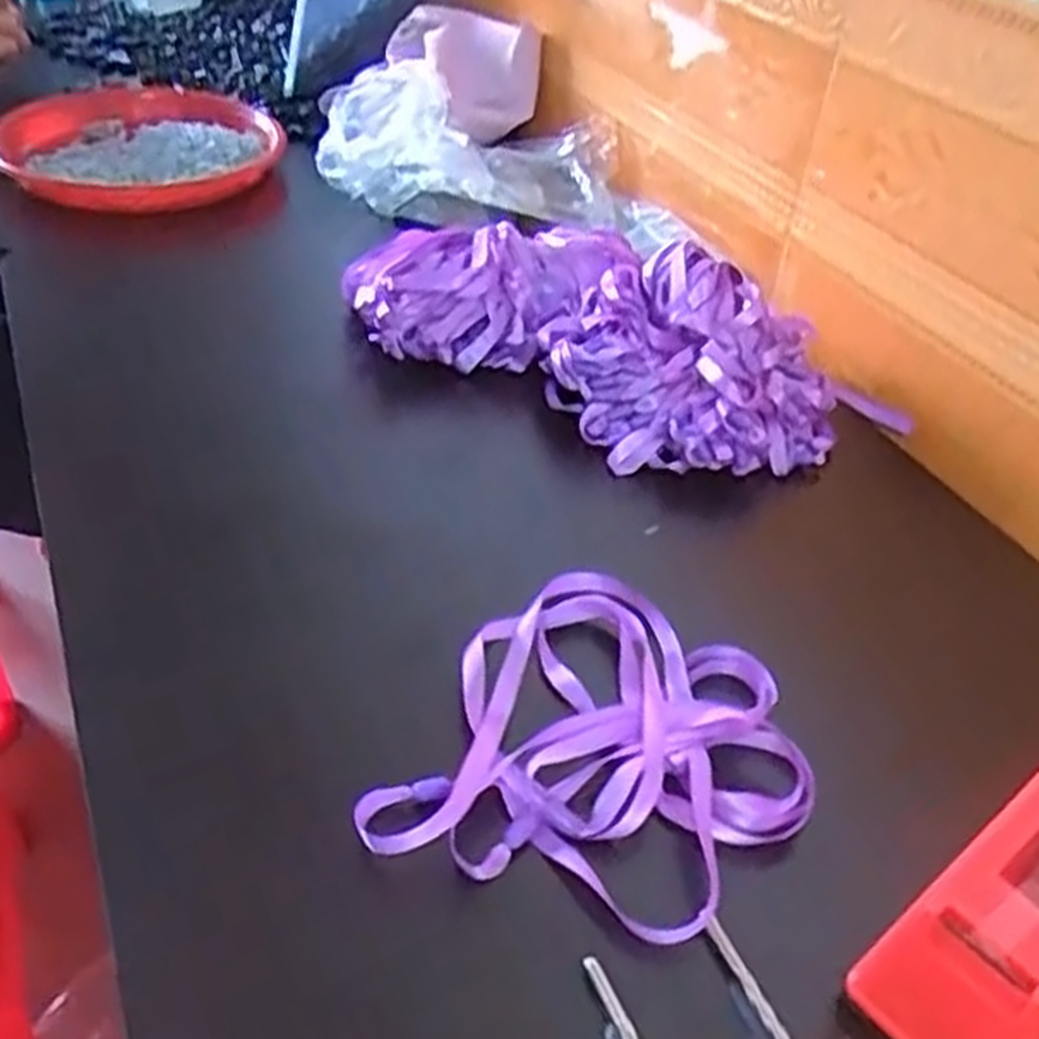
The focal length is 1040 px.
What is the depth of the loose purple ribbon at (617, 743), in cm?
44.6
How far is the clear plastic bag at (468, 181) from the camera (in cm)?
87.9
